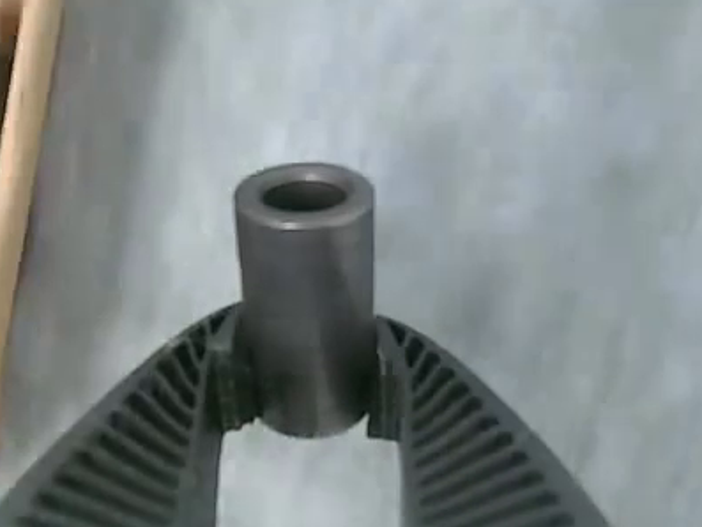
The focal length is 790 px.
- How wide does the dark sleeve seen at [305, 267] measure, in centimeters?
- ~1.8 cm
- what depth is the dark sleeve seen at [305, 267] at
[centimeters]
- ~10.2 cm
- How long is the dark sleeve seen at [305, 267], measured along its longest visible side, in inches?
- ~1.5 in
